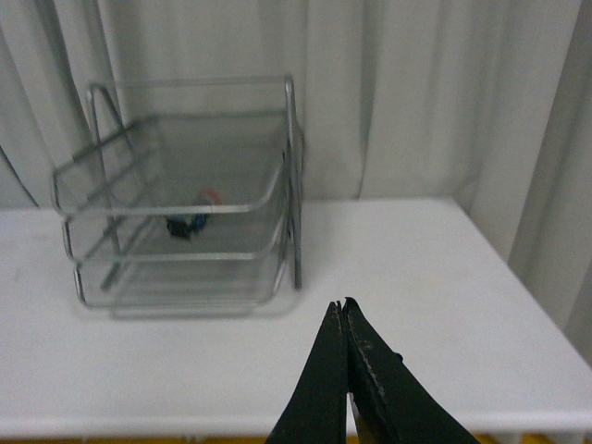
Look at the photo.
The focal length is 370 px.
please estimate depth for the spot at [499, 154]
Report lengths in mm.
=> approximately 631 mm
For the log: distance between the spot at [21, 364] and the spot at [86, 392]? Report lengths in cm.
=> approximately 9.8 cm
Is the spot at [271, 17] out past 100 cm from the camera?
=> no
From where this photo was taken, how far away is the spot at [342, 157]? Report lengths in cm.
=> approximately 67.7 cm
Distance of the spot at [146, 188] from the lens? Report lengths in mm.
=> approximately 660 mm
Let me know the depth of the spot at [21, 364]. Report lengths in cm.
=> approximately 41.4 cm
